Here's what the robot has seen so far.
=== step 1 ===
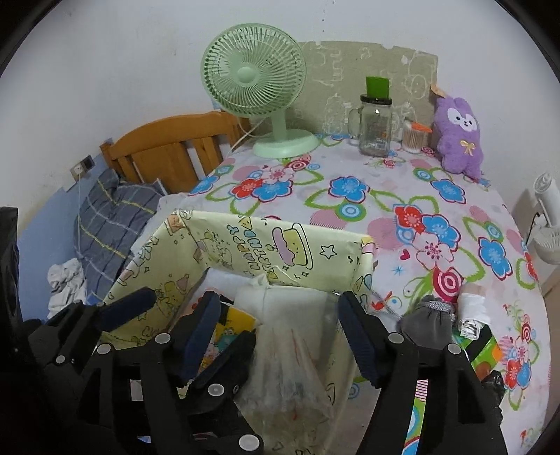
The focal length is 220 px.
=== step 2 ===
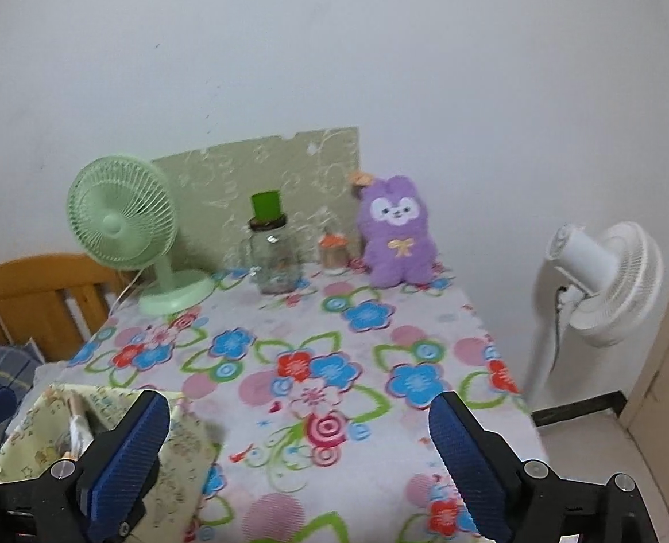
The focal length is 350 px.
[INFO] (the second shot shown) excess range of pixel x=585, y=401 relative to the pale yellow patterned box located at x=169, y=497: 31.7 in
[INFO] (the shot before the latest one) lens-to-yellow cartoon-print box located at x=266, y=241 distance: 7.4 in
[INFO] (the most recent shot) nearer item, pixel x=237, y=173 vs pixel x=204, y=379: pixel x=204, y=379
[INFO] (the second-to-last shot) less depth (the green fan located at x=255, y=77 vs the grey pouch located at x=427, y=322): the grey pouch
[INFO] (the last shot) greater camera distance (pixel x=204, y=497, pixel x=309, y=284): pixel x=309, y=284
